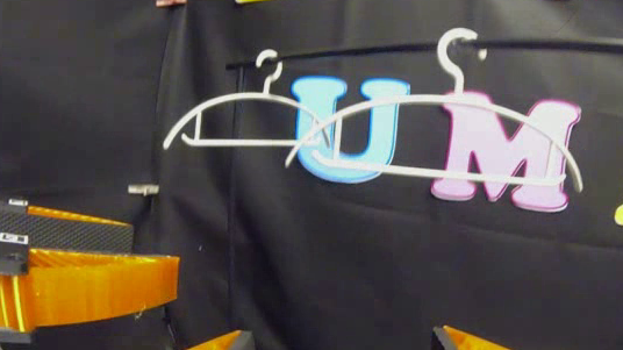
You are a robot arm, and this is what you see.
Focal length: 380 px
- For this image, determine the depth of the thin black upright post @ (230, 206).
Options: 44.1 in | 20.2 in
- 44.1 in
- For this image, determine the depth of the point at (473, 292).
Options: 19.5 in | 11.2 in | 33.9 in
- 33.9 in
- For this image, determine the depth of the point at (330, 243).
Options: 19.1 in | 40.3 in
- 40.3 in
